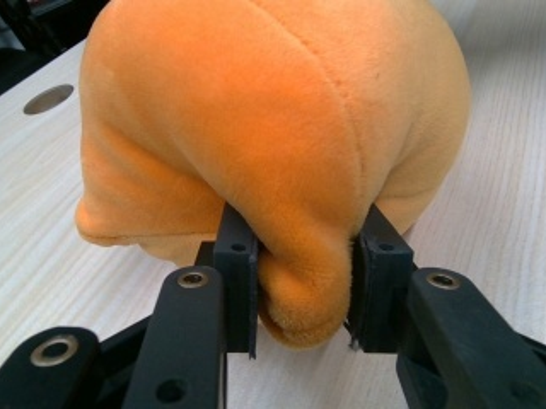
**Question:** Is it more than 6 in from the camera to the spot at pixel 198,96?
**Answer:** No

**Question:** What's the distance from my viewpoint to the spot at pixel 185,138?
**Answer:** About 0.079 m.

